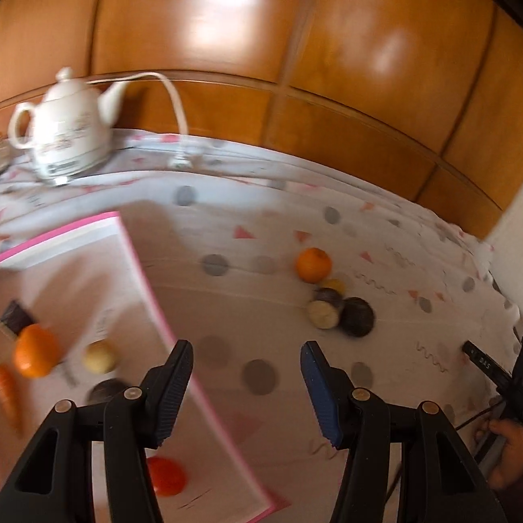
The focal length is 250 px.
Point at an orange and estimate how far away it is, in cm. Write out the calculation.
Pixel: (313, 266)
Opposite edges: (304, 250), (322, 280)
Span in pixels = √((322 − 304)² + (280 − 250)²) = 35 px
Actual span ≈ 3.7 cm
Distance from the camera = focal length × actual span / span in pixels = 250 × 3.7 / 35 = 26.4 cm
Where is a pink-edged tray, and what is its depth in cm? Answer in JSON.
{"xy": [79, 276], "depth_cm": 20.5}
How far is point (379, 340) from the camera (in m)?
0.239
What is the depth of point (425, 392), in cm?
20.5
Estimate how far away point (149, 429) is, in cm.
6.1
